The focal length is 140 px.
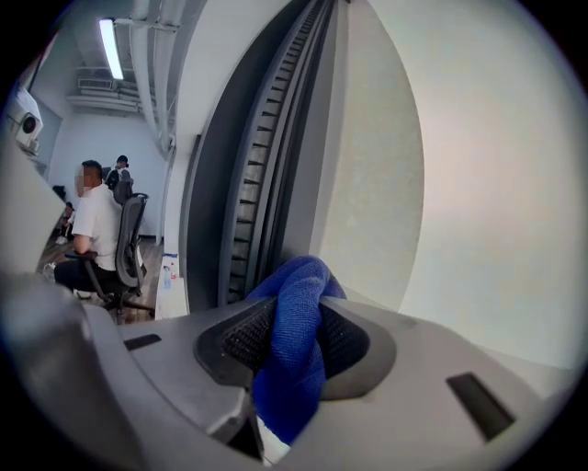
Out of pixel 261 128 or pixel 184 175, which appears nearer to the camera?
pixel 261 128

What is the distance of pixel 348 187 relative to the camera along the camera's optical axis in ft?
0.407

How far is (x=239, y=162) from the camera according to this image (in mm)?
97

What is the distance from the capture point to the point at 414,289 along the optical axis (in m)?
0.081

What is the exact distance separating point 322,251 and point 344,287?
0.041 meters

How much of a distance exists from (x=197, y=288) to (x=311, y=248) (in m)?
0.115

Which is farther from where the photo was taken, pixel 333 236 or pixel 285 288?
pixel 333 236

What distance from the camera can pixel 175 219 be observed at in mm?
1943

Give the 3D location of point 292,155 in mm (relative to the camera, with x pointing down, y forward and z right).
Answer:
(-60, 102, -3)

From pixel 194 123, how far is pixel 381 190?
1.695 m

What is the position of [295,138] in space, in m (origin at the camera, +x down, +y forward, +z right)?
(-0.075, 0.100, -0.001)

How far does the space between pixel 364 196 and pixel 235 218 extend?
0.353 ft

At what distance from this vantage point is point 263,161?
0.316 ft

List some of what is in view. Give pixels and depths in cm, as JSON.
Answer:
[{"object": "cloth", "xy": [299, 275], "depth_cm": 10.0}]

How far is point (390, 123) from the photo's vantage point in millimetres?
94

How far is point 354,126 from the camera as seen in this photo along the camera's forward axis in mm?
118

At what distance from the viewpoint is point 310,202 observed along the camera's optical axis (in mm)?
119
